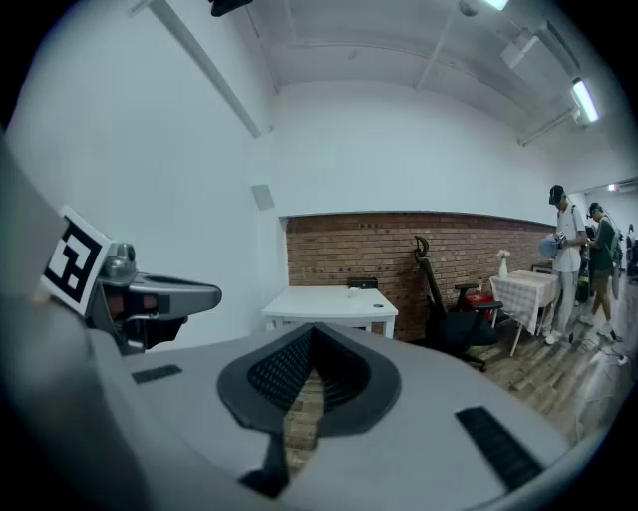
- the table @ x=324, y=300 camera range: 40.9 inches.
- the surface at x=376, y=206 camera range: 47.6 inches.
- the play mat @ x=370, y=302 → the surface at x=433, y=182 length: Not in this picture.
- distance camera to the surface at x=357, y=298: 40.6 inches.
